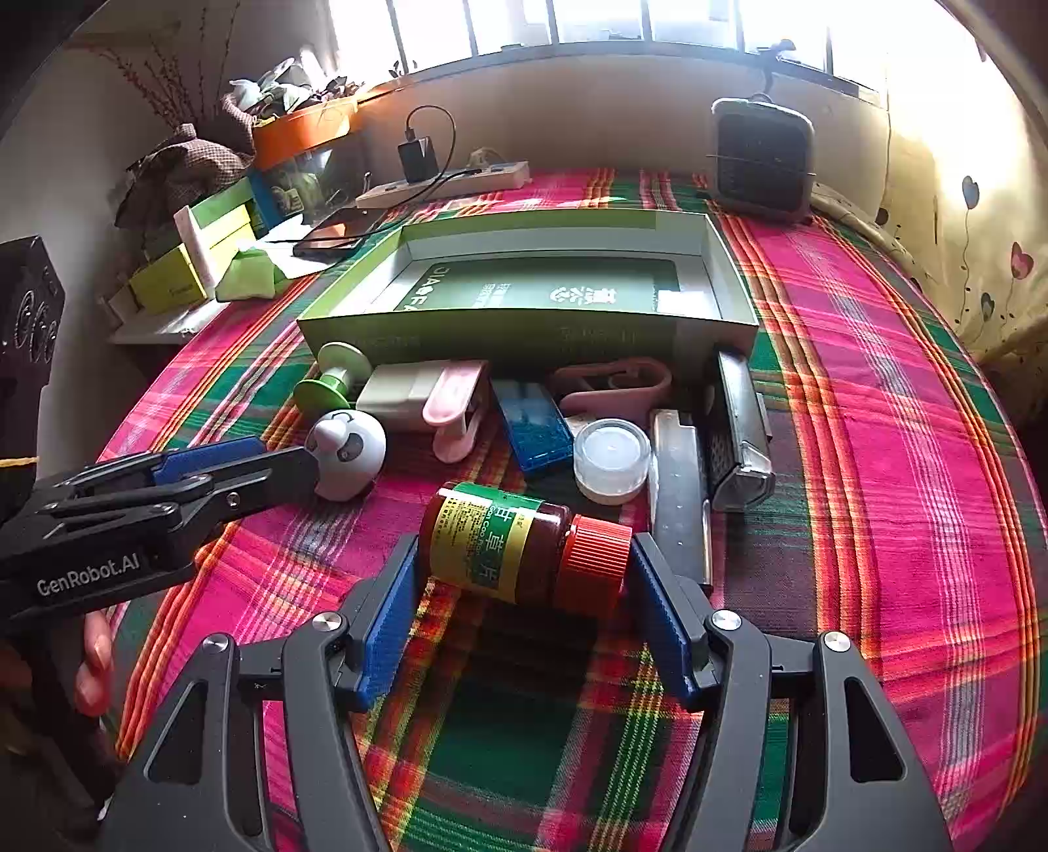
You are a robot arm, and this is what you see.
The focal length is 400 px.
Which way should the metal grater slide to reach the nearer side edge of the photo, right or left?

right

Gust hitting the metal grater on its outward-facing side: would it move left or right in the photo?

left

